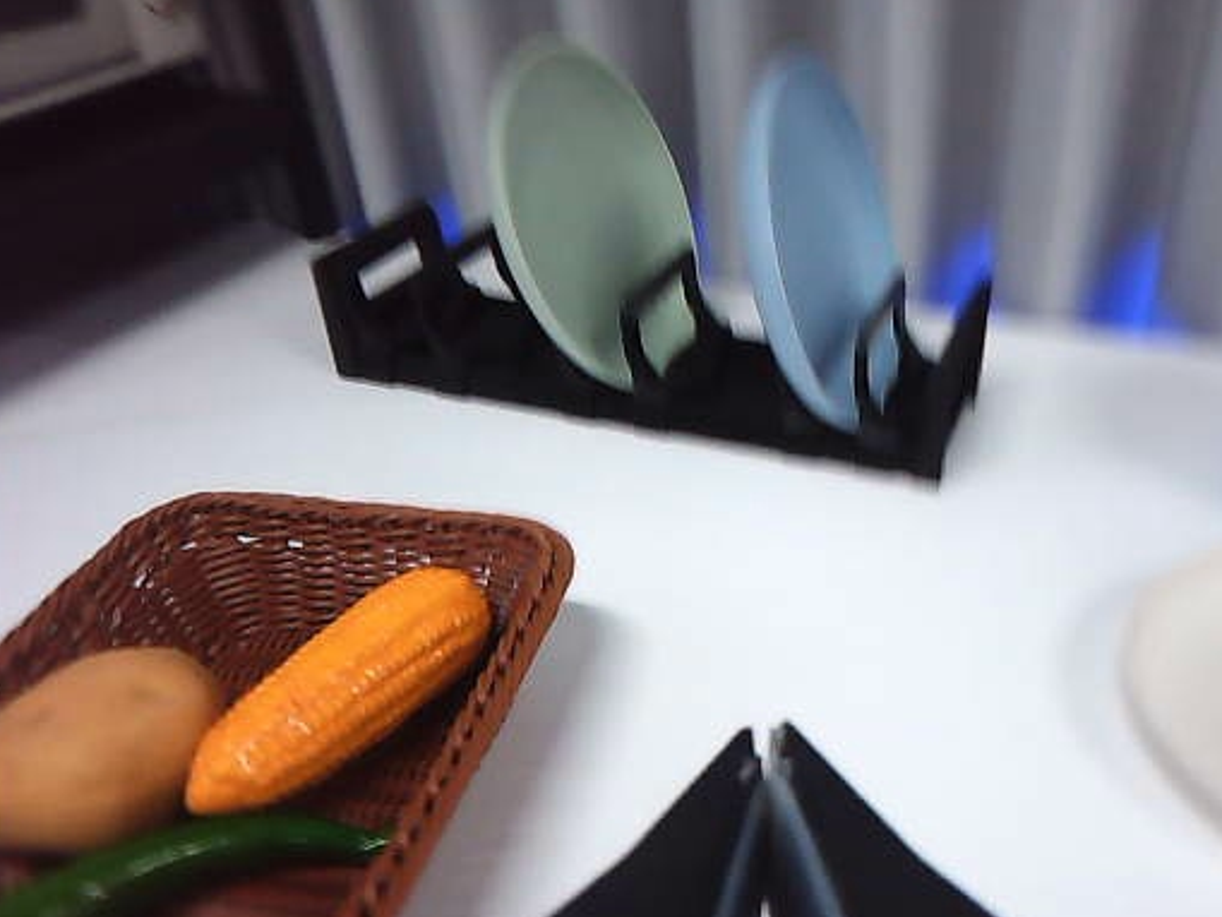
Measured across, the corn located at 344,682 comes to 4.3 centimeters.
